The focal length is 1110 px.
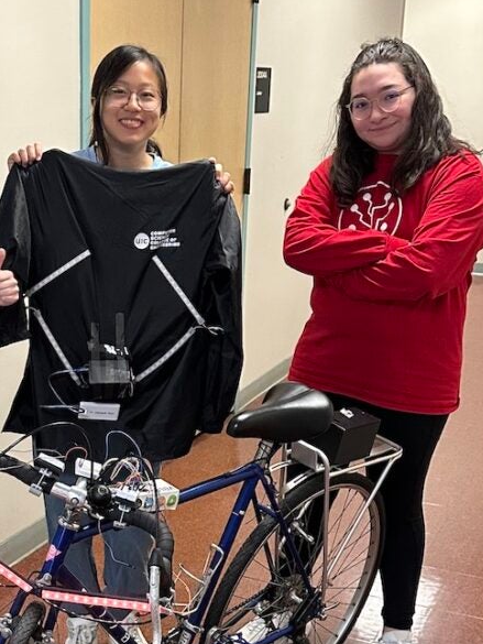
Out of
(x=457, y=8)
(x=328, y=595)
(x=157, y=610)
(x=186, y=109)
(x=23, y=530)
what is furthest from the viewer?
(x=457, y=8)

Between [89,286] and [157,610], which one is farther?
[89,286]

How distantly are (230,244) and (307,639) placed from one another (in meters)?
0.97

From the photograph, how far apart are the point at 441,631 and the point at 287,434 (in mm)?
1308

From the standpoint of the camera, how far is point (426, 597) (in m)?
3.51

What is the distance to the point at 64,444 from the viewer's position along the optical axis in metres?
2.55

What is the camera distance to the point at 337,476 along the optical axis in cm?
255

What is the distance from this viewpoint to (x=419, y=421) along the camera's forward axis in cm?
269

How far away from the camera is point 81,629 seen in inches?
112

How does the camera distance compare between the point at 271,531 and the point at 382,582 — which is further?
the point at 382,582

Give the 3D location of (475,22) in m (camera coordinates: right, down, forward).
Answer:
(1.99, -2.55, 10.06)

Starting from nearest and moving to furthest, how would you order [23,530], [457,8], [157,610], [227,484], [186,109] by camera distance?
1. [157,610]
2. [227,484]
3. [23,530]
4. [186,109]
5. [457,8]

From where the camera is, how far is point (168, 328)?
8.44 ft

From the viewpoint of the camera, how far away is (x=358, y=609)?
293 cm

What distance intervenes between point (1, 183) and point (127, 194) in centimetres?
92

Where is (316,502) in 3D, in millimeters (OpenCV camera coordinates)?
(173, 421, 2589)

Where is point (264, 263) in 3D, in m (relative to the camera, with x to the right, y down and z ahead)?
(0.11, -0.29, 5.66)

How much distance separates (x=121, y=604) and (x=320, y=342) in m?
1.06

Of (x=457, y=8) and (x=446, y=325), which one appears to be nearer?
(x=446, y=325)

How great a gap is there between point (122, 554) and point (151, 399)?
0.39 metres

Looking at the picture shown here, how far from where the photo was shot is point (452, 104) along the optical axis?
10.2 m

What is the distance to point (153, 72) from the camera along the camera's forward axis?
8.46 ft

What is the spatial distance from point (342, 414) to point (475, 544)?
170 centimetres
